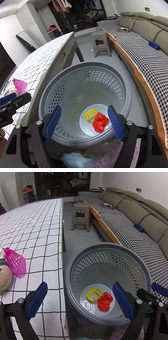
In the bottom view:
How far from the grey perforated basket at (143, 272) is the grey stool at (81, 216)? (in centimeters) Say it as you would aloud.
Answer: One hundred fifty-four centimetres.
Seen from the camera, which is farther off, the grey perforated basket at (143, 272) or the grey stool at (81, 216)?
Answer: The grey stool.
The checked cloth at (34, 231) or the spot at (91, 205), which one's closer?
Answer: The checked cloth at (34, 231).
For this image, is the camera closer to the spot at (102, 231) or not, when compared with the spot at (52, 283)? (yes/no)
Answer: No.
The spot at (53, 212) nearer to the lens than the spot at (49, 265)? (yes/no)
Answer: No.
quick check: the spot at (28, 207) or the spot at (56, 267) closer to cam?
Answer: The spot at (56, 267).
